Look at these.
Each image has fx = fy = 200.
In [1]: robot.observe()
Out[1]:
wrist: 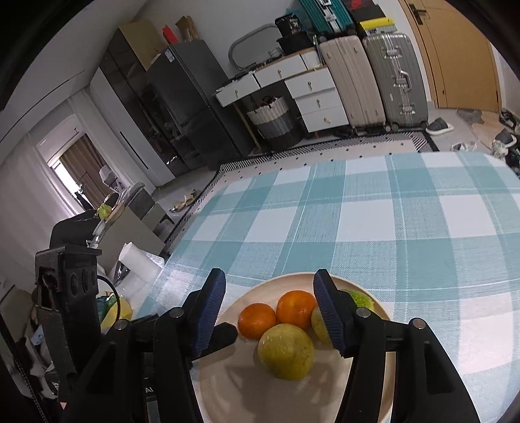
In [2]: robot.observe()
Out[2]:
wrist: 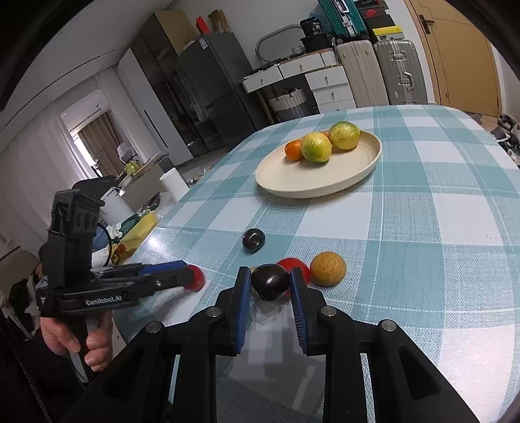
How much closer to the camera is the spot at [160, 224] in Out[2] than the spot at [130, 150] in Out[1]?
208 cm
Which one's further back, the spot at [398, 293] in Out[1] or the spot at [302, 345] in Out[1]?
the spot at [398, 293] in Out[1]
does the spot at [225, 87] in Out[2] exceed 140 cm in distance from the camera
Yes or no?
yes
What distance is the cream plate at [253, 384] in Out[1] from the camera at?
around 16 cm
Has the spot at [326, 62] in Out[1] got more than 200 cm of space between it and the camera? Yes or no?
no
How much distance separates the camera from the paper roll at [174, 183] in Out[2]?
around 66 cm
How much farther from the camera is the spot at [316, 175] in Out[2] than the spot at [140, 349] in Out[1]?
22 cm
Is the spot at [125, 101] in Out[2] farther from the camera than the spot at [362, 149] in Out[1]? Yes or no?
yes
